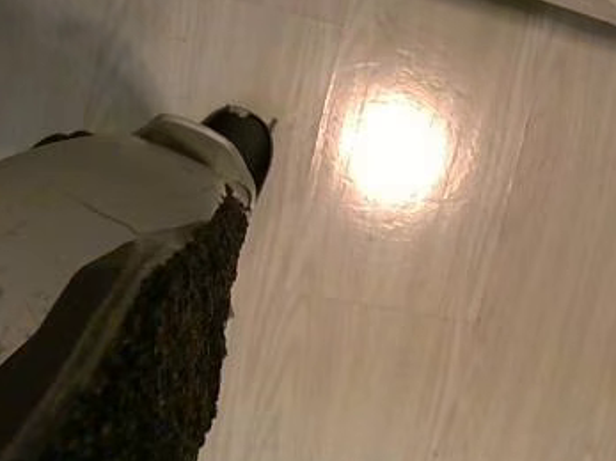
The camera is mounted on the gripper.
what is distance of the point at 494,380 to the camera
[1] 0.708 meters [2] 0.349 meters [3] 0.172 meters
1
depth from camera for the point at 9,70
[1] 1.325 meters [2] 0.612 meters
2
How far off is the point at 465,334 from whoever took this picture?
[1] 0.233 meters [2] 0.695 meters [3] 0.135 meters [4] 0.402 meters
2
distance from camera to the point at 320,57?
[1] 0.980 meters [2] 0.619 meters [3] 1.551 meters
2
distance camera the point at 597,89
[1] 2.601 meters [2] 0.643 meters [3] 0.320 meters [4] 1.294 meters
2
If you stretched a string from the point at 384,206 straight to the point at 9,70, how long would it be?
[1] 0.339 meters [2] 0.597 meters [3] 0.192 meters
1
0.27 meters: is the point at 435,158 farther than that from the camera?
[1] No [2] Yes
2
